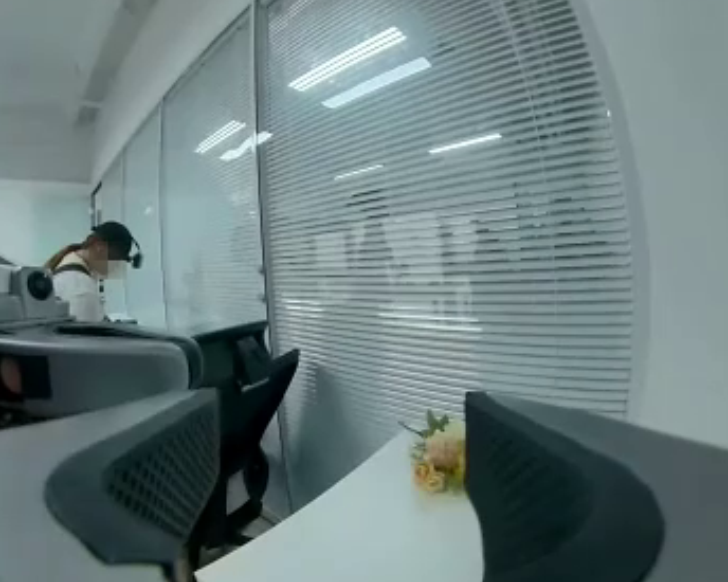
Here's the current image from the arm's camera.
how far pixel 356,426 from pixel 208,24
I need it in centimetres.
roughly 221 cm
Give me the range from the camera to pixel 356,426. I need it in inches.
roughly 42 in
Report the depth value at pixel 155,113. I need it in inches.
roughly 76 in
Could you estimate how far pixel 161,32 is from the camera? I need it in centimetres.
roughly 179 cm
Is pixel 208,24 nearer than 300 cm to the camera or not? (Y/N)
Y
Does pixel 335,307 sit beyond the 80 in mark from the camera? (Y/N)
N
